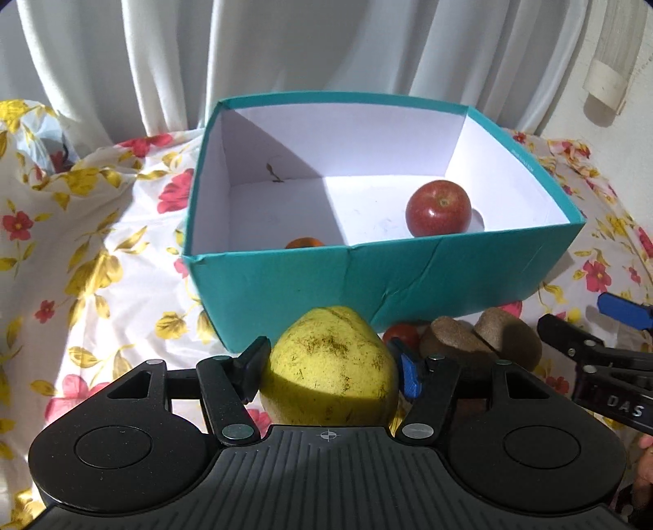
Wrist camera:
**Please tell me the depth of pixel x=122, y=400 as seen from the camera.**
About 63 millimeters.

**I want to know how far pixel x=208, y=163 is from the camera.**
About 207 millimeters.

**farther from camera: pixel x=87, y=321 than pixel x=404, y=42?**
No.

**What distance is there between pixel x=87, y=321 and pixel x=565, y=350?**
About 362 millimeters.

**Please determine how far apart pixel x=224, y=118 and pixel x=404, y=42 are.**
About 334 millimeters.

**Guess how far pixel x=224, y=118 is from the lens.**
About 265 millimeters.

